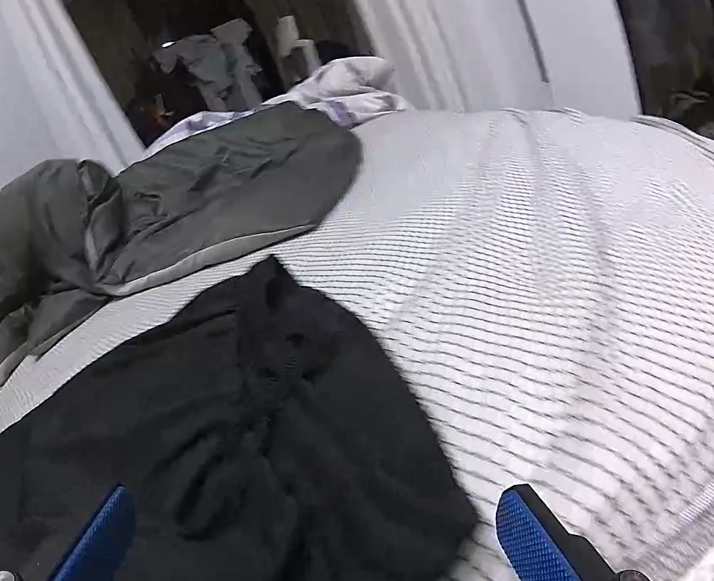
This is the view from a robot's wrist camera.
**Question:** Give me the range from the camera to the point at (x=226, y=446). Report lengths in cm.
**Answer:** about 22.3 cm

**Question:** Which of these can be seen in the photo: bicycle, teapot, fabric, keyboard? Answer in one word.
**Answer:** Fabric

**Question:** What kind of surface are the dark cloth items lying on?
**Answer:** A white bed with thin dark stripes

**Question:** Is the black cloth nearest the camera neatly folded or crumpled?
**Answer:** Loosely crumpled

